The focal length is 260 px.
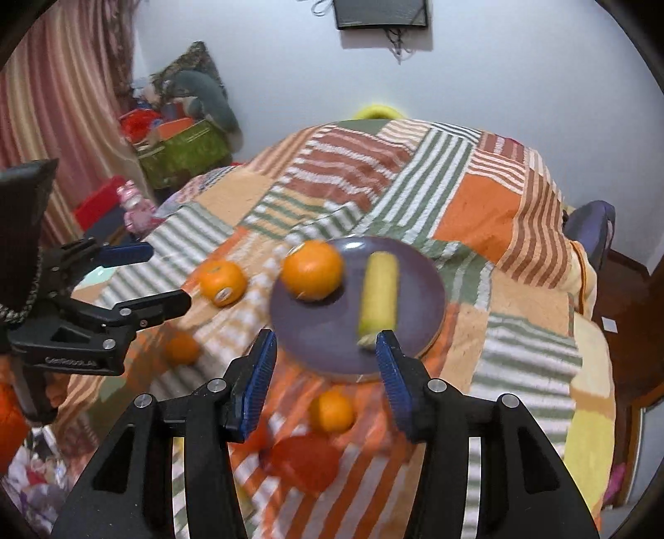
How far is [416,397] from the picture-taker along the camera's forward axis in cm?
7.1

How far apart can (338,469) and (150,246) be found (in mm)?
249

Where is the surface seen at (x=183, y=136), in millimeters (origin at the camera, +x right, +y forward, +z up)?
(-788, 1128, 778)

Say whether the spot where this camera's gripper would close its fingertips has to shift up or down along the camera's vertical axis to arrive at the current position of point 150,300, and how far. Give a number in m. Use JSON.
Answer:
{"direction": "up", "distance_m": 0.021}

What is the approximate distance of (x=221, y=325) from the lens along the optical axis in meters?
0.295

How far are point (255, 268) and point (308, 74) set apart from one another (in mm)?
1181

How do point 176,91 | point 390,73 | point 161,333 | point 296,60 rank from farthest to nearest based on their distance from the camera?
point 176,91 > point 296,60 > point 390,73 > point 161,333

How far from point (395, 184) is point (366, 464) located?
401 mm

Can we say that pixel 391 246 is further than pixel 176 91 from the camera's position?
No

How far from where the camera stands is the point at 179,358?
0.792ft

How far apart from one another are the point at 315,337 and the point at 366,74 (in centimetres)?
120.7

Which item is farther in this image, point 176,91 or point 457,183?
point 176,91

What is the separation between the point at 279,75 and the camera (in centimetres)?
103.7

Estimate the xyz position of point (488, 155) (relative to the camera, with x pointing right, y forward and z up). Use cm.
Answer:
(33.2, 40.0, 24.1)

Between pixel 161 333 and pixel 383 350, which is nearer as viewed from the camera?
pixel 383 350

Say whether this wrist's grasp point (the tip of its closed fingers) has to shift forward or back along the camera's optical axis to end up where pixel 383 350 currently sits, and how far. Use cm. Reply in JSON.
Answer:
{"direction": "back", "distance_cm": 2.6}

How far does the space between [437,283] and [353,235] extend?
0.488 feet

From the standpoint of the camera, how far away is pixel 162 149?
1.085m

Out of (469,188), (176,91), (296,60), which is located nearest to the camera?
(469,188)

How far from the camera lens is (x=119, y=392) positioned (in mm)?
205

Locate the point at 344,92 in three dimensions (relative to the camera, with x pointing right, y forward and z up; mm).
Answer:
(97, 1018, 890)

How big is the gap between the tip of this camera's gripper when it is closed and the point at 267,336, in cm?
3.4

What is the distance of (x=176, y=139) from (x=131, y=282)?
46.97 inches

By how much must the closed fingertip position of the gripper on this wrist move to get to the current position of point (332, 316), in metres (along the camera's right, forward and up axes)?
(0.007, 0.140, -0.007)

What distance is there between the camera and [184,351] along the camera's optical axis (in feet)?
0.799

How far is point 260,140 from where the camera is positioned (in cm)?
139.9

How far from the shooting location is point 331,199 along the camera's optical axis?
39.7 centimetres
